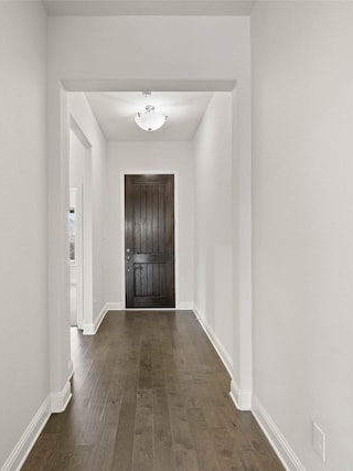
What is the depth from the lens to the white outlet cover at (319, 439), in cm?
171.2
